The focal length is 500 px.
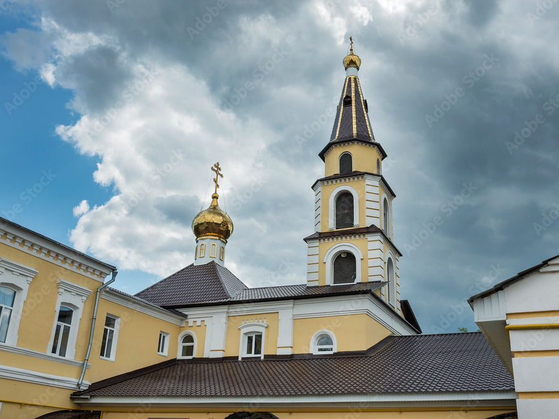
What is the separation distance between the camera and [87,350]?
604 inches

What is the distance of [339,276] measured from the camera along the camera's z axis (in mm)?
20710

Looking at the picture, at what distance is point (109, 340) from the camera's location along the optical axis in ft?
54.1

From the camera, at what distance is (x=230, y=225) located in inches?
1051

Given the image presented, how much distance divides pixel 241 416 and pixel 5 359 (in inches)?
245

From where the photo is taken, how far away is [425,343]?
16.9 m

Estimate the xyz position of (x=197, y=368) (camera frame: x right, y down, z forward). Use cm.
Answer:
(-289, 563, 1783)

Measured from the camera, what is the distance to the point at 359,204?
844 inches

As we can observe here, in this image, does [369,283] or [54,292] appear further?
[369,283]

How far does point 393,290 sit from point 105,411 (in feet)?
39.6

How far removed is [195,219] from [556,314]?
21.1 meters

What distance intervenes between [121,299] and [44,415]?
4.27m

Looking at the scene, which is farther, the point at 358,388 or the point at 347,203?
the point at 347,203

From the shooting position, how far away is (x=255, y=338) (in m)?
18.9

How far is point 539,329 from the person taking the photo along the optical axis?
7.48 m

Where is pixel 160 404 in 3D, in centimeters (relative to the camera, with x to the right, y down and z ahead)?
(-346, 566, 1463)

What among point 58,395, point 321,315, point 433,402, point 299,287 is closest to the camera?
point 433,402

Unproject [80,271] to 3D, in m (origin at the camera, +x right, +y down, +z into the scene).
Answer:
(-6.12, 1.90, 15.54)

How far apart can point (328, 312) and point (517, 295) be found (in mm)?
10675

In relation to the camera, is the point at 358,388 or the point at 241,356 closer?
the point at 358,388

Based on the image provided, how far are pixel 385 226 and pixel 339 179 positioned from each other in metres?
2.97

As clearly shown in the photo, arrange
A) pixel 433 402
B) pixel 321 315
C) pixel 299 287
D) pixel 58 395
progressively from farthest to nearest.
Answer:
pixel 299 287
pixel 321 315
pixel 58 395
pixel 433 402

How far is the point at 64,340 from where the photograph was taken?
14837 millimetres
